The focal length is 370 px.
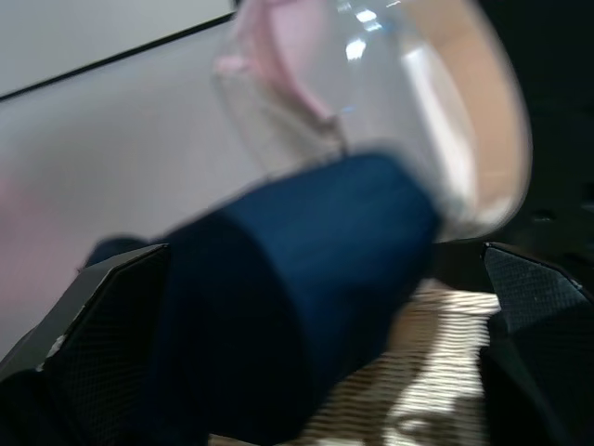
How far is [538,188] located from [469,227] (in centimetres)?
4.5

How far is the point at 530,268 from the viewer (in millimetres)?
85

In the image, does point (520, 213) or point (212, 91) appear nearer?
point (520, 213)

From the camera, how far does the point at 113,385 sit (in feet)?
0.241

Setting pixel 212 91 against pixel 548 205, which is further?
pixel 212 91

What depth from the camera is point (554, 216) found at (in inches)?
7.93

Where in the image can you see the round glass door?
(445, 111)

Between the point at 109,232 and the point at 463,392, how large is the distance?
3.320 feet

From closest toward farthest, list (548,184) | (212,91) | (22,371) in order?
1. (22,371)
2. (548,184)
3. (212,91)

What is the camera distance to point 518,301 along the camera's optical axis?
89mm

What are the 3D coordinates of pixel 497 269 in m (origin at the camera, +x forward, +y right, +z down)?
(0.096, 0.054, 0.013)

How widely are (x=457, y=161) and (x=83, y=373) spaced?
205 mm

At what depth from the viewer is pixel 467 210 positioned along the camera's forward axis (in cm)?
22.6

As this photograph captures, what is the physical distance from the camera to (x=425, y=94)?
197mm

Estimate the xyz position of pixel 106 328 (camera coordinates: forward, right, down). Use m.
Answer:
(0.073, -0.038, 0.022)

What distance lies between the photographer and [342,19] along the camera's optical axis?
0.708ft

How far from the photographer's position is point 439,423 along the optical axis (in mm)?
276
